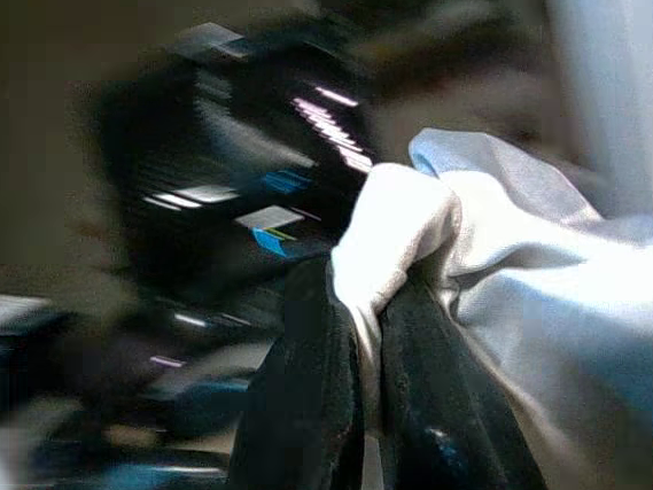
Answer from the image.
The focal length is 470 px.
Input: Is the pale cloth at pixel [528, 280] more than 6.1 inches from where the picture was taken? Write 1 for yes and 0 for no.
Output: 0
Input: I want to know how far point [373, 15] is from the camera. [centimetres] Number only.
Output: 86.1
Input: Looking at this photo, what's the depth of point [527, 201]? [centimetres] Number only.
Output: 9.7
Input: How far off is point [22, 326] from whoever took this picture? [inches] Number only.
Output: 7.0
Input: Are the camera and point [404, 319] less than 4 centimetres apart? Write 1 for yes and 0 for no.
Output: 0
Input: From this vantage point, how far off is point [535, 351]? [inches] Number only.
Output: 3.2
